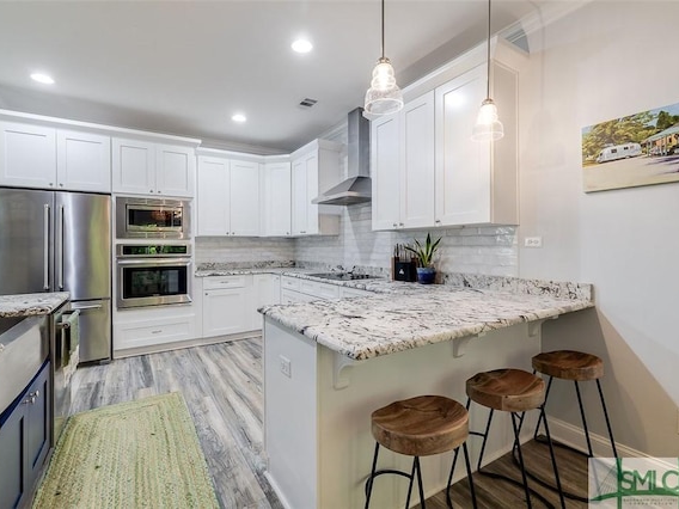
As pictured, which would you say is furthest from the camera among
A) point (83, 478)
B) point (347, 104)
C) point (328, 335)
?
point (347, 104)

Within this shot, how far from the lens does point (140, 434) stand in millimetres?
2256

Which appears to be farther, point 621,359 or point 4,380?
point 621,359

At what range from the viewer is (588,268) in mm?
2145

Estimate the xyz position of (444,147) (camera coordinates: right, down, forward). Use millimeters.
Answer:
(790, -814, 2588)

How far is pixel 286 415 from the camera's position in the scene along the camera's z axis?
64.4 inches

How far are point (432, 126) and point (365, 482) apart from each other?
242 cm

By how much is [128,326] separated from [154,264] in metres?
0.76

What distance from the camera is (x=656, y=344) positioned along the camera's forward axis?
6.23ft

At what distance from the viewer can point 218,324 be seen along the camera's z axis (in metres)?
4.40

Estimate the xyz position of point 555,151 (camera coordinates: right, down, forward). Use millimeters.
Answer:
(1436, -691, 2300)

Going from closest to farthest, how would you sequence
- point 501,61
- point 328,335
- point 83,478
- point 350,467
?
1. point 328,335
2. point 350,467
3. point 83,478
4. point 501,61

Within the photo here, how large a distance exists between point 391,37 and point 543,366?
2.47 m

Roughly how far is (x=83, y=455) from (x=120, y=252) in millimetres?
2289

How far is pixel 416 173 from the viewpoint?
2.83m

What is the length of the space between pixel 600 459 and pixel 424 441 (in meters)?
1.69

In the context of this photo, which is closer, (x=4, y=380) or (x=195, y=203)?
(x=4, y=380)

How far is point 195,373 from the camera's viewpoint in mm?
3384

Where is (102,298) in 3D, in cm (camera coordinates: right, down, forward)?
(-260, 48, 360)

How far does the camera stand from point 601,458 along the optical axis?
82.5 inches

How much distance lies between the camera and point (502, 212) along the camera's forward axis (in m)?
2.36

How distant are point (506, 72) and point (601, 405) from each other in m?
2.25

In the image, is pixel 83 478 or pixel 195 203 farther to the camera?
pixel 195 203
